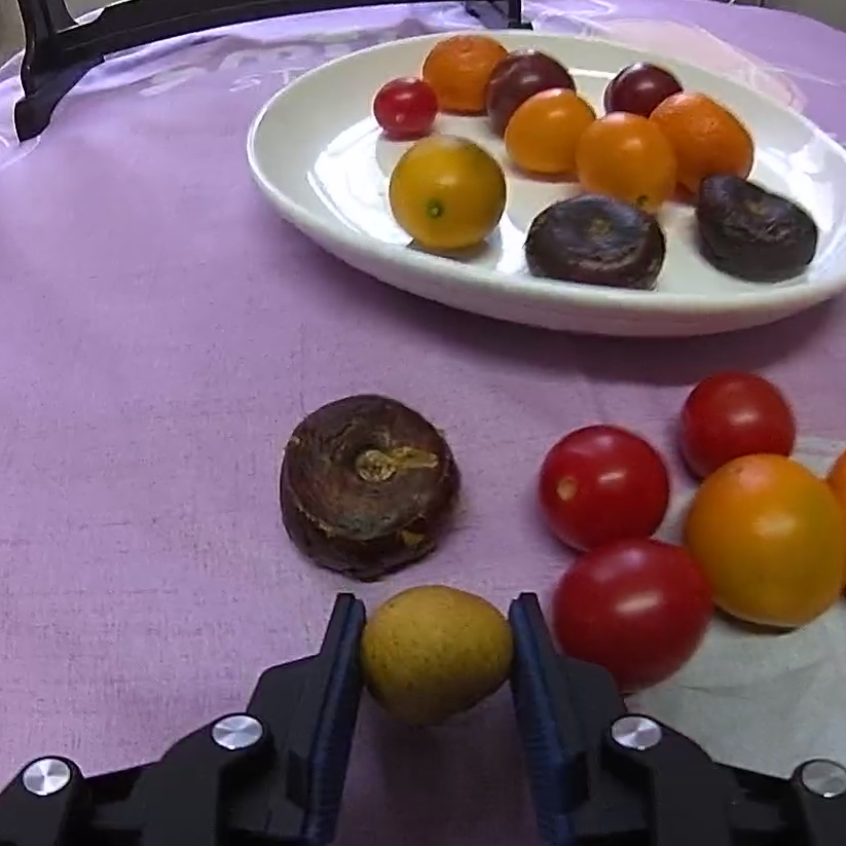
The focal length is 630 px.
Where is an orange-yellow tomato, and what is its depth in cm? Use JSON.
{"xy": [765, 539], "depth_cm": 11.6}
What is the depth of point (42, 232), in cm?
22.9
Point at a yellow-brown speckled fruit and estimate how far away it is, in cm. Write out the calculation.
Pixel: (436, 654)
Edge pixels: (437, 585), (437, 724)
Span in pixels = 724 − 585 = 139 px
Real span ≈ 2.5 cm
Distance from the camera = focal length × real span / span in pixels = 630 × 2.5 / 139 = 11.3 cm
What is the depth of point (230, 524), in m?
0.148
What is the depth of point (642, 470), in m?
0.131
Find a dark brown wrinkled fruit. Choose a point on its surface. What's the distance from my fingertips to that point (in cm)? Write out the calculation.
Where the fingertips would meet: at (432, 624), depth ≈ 13.1 cm
Dark brown wrinkled fruit: at (369, 484), depth ≈ 13.6 cm
Forward = object depth − fingertip depth = 13.6 − 13.1 = 0.5 cm
Right of the fingertips ≈ -1.4 cm
Down from the fingertips ≈ -2.9 cm
Distance = √(forward² + right² + down²) = √(0.5² + (-1.4)² + (-2.9)²) = 3.3 cm
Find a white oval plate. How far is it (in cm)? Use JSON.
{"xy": [321, 174], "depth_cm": 23.3}
